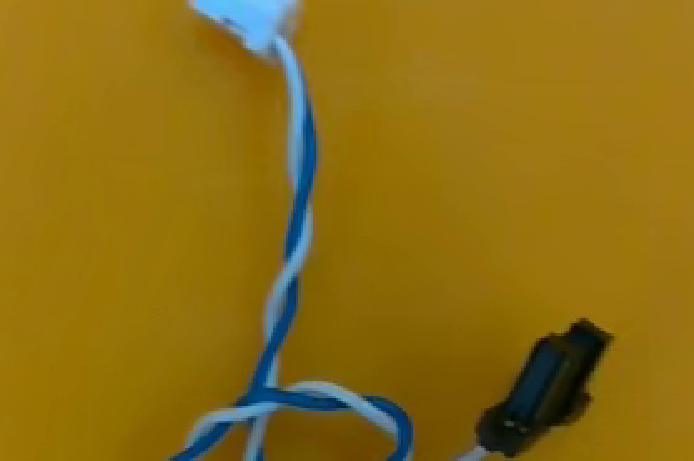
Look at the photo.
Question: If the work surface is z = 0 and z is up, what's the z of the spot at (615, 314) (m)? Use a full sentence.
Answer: Measured up from the work surface, the spot at (615, 314) is at 0.000 meters.

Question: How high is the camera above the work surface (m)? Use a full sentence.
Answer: The lens's height over the work surface is 0.094 meters.

